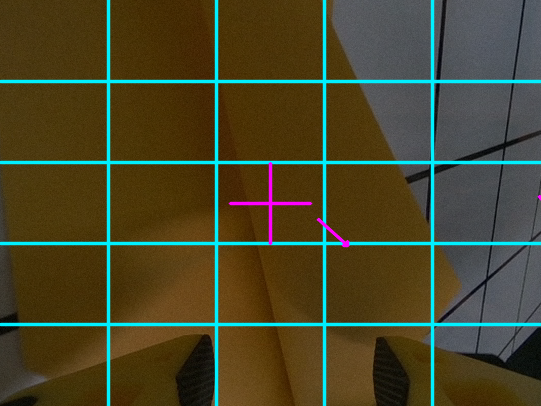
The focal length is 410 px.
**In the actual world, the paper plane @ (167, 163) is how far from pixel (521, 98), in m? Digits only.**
0.258

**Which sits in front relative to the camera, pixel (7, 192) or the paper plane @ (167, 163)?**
pixel (7, 192)

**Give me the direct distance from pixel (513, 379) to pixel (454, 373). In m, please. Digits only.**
0.009

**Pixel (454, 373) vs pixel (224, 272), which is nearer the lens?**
pixel (454, 373)

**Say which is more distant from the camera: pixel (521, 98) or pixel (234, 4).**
pixel (521, 98)

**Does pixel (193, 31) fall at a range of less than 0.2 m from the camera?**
Yes.

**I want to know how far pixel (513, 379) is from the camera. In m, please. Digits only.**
0.066

